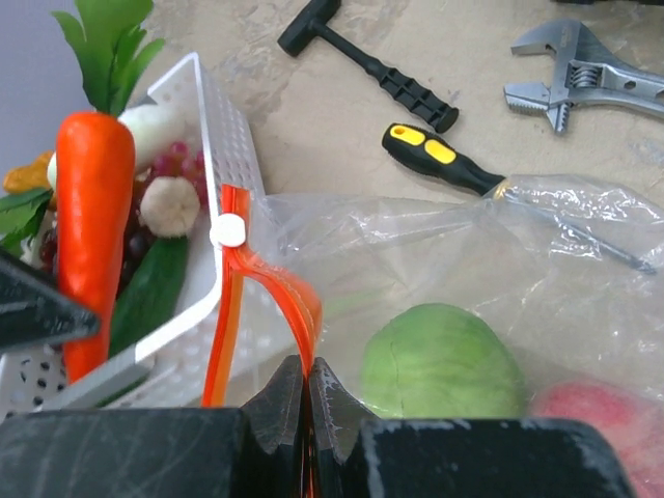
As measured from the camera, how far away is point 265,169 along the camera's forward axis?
0.43m

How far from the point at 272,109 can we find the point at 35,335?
298 millimetres

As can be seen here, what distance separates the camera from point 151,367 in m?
0.25

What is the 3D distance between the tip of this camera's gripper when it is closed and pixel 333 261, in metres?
0.23

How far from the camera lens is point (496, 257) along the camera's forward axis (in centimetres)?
31.4

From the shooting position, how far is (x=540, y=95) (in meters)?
0.32

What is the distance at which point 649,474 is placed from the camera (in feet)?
0.76

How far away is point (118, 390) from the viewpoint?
0.25 m

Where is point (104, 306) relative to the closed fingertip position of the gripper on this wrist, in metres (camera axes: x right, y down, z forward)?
(-0.130, -0.003, 0.120)

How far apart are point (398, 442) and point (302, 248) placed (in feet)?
1.16

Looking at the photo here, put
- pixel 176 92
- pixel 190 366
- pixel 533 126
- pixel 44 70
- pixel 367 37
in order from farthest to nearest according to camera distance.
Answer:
pixel 44 70
pixel 367 37
pixel 176 92
pixel 533 126
pixel 190 366

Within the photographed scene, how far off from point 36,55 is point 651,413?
69.9 centimetres

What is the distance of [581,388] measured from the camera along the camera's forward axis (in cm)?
25.9

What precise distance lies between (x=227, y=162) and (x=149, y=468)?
1.053 ft

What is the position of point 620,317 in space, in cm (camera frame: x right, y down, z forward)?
(17.2, 4.1, 27.4)

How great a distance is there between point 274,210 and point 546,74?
0.24m

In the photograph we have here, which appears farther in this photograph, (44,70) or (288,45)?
(44,70)

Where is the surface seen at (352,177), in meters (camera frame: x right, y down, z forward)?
(0.017, -0.060, 0.387)

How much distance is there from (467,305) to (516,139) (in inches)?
5.00

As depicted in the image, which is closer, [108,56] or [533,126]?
[108,56]

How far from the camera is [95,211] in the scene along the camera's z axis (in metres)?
0.25

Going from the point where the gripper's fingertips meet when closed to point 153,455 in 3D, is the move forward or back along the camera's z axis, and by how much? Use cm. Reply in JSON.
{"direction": "back", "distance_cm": 11.5}

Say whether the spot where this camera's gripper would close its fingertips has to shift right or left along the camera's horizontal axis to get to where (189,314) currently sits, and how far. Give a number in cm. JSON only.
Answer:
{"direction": "left", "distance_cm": 6.7}

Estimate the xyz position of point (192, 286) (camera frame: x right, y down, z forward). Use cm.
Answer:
(-12.2, 3.3, 38.8)

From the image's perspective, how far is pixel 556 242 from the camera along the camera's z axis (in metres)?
0.30

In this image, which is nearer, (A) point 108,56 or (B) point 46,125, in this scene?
(A) point 108,56

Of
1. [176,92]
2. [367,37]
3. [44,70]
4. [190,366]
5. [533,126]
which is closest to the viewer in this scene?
[190,366]
